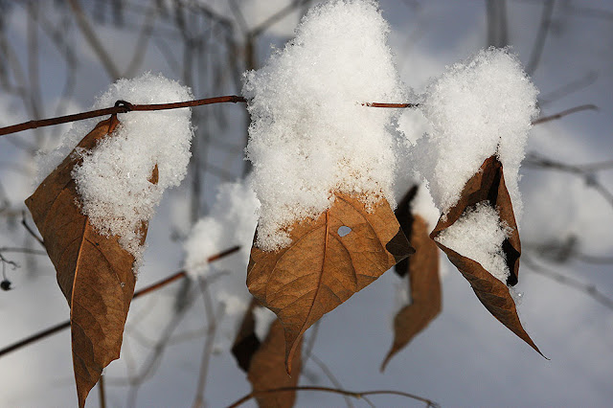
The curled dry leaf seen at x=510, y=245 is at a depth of 16.2 centimetres.
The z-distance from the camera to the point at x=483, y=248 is 16.2 centimetres.
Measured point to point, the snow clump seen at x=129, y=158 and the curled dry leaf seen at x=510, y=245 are 11.0 centimetres apart.
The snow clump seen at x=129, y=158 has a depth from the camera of 16.8 centimetres.
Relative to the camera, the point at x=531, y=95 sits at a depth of 16.5 centimetres.
